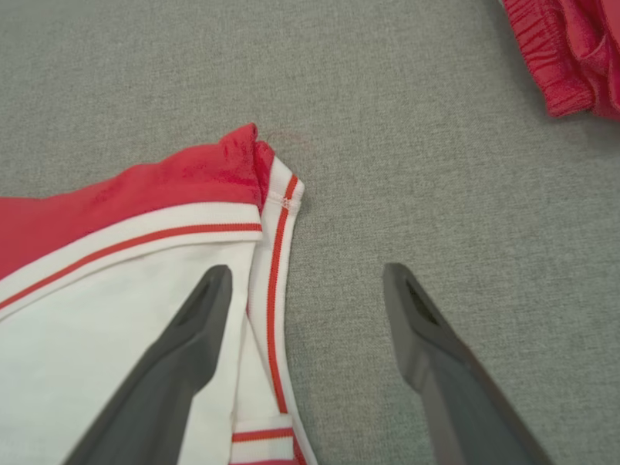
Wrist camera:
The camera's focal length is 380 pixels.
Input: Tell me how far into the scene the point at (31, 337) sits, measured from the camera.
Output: about 15.9 centimeters
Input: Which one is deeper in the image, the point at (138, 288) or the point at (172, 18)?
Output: the point at (172, 18)
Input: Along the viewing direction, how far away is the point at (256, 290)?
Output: about 16.7 centimeters
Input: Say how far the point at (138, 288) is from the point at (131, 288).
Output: about 0.3 centimeters
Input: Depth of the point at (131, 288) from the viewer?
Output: about 16.3 centimeters
